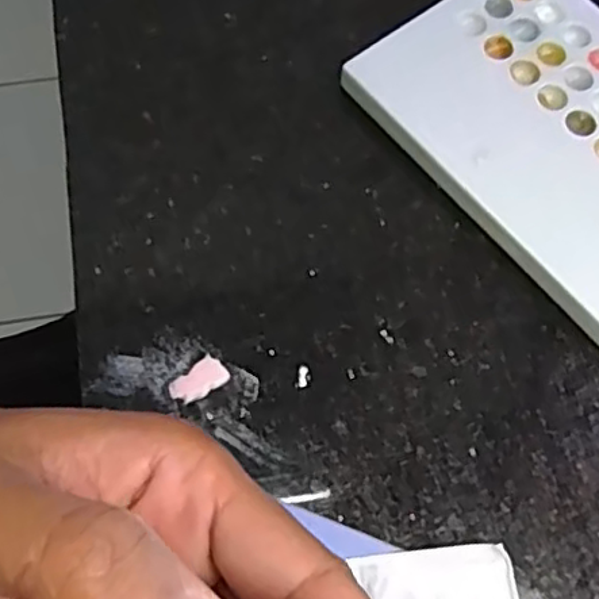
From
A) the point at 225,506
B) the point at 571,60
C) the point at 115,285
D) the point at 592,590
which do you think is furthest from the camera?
the point at 571,60

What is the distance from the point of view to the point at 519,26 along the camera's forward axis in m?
0.285

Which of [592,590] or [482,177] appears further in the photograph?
[482,177]

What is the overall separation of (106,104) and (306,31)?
0.081m

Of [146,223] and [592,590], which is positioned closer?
[592,590]

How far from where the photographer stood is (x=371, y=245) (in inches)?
10.30

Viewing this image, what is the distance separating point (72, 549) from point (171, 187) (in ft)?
0.563

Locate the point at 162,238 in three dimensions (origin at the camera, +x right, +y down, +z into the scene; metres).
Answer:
(-0.046, -0.020, 0.260)

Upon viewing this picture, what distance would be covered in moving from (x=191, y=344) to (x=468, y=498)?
98 mm

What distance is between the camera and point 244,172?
0.882 ft

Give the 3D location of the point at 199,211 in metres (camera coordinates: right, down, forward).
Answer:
(-0.034, -0.030, 0.263)

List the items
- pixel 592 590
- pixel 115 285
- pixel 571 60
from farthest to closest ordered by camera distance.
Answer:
pixel 571 60, pixel 115 285, pixel 592 590

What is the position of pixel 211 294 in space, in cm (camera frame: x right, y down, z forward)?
(-2.9, -0.2, 25.2)

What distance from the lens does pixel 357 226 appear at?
0.265 meters

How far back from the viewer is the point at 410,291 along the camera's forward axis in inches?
10.05

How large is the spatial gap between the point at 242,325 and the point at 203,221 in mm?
40

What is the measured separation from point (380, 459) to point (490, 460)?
0.034 m

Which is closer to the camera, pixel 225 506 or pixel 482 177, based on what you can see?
pixel 225 506

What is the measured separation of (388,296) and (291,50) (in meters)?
0.106

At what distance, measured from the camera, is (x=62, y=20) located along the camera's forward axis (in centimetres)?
29.3

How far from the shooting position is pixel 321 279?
0.257 metres

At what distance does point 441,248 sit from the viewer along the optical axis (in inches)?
10.28

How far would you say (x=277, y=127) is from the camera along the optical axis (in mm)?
277
